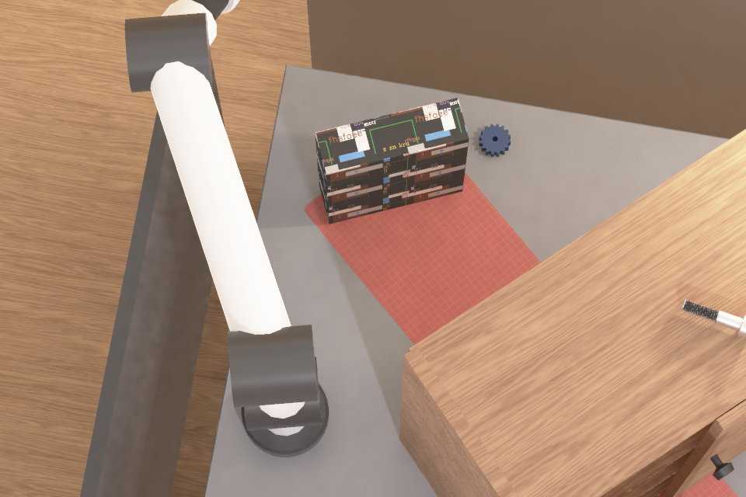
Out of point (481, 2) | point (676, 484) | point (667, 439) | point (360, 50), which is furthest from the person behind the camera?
point (360, 50)

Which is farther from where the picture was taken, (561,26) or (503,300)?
(561,26)

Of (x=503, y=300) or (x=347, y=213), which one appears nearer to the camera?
(x=503, y=300)

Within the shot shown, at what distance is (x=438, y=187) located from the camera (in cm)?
380.4

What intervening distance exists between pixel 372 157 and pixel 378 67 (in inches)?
36.07

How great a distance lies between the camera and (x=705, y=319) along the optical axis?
10.475 feet

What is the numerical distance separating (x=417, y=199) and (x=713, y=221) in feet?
2.272

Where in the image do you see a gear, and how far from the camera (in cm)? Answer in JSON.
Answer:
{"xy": [494, 135], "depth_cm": 386.2}

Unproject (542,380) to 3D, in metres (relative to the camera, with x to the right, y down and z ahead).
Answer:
(0.191, 0.148, 3.189)

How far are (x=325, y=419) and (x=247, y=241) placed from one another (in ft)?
1.830

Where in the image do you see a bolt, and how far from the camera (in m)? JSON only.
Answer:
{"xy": [717, 316], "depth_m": 3.185}

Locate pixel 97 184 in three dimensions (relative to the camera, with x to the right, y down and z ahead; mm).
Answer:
(-446, -104, 4593)

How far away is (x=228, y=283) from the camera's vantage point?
324.4 centimetres

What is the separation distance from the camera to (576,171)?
3.868 meters

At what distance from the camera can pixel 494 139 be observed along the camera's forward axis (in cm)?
387.8

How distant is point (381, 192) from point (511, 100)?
0.831 meters

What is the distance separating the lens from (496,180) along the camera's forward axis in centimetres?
386.6

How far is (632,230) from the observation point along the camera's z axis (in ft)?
10.588

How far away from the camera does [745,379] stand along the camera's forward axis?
3.189 m
